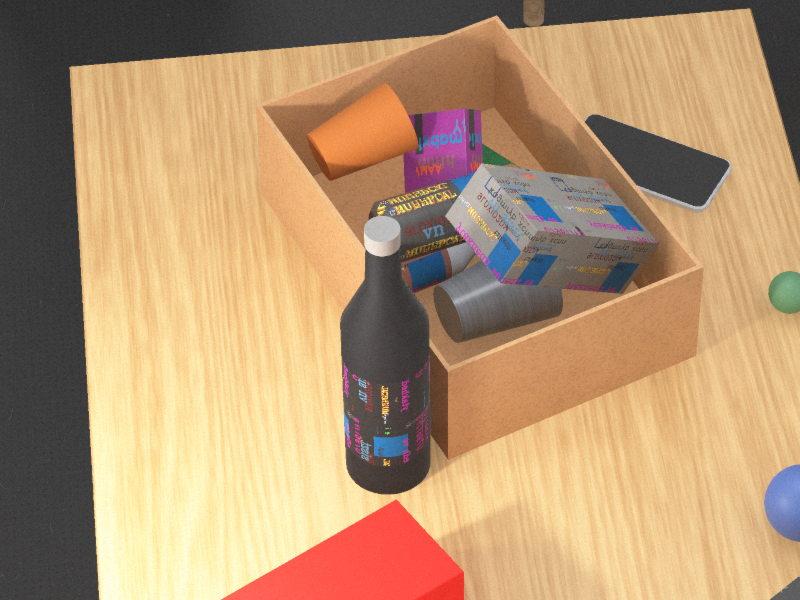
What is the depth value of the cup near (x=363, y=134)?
It's roughly 2.85 meters from the lens.
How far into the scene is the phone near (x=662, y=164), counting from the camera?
The camera is 2.99 meters from the phone near (x=662, y=164).
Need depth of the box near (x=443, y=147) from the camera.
I'd say 2.89 meters.
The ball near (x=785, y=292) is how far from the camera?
I'd say 2.84 meters.
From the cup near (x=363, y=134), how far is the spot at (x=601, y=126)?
Approximately 0.29 meters.
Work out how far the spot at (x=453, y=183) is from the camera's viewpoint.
The camera is 2.82 meters from the spot at (x=453, y=183).
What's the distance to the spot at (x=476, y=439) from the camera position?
Approximately 2.75 meters.
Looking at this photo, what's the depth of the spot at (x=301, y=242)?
Depth: 2.92 meters.
